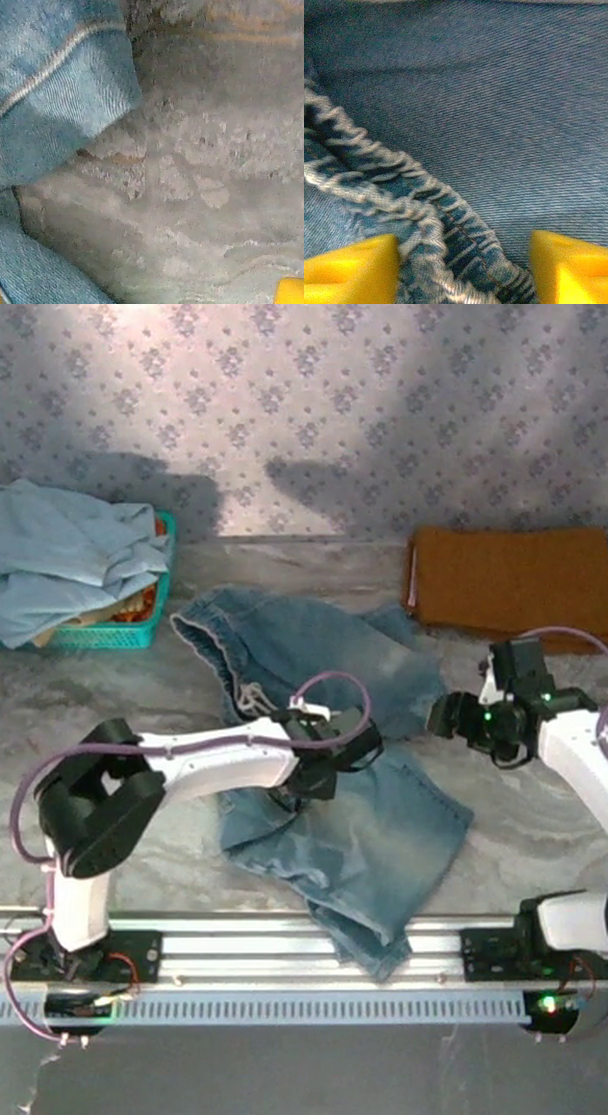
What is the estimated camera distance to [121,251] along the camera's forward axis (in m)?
0.189

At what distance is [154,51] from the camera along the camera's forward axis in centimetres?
17.2

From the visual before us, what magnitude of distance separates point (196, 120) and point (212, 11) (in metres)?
0.044

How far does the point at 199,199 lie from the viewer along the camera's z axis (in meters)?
0.173

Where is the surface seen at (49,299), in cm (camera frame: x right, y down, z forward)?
(-4.3, 6.1, 16.7)

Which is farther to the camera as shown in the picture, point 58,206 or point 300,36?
point 58,206

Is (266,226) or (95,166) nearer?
(266,226)

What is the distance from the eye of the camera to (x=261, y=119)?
0.160 m

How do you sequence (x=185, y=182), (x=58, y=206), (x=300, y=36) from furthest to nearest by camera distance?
(x=58, y=206), (x=185, y=182), (x=300, y=36)

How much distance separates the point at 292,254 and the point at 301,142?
1.76 inches

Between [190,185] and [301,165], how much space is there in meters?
0.045

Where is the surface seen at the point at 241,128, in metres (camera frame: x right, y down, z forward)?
(0.035, -0.009, 0.164)

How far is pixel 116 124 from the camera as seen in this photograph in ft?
0.598

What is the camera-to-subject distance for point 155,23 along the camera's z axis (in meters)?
0.171

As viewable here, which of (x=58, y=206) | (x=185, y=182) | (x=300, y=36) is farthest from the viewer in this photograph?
(x=58, y=206)

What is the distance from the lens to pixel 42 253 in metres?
0.180

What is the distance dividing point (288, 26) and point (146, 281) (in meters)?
0.123

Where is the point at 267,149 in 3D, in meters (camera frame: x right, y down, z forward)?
(0.045, -0.001, 0.161)

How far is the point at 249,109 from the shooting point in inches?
6.37

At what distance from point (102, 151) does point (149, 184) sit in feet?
0.088

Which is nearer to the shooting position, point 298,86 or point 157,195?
point 298,86

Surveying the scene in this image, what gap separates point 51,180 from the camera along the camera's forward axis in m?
0.197

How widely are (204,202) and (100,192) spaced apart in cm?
4.9
